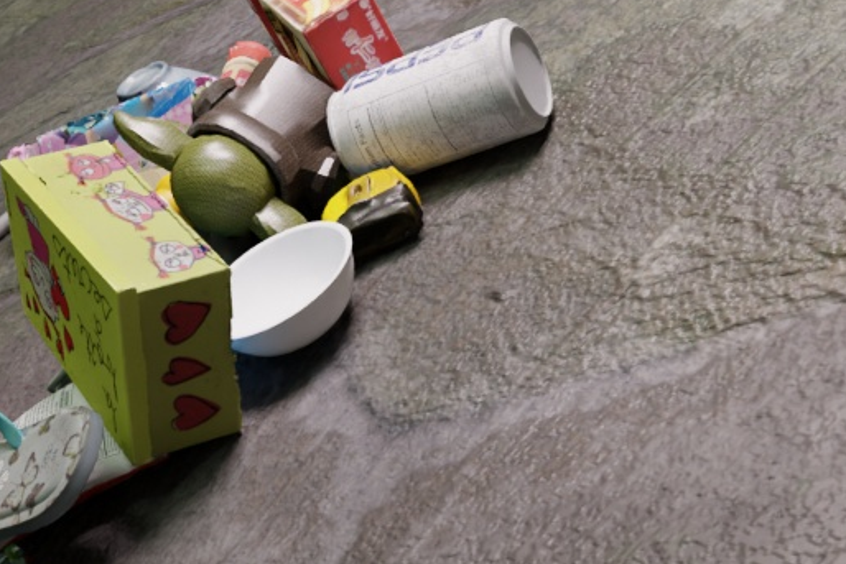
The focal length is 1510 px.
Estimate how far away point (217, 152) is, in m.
1.025
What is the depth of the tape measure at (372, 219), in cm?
99.2
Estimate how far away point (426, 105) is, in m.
0.976
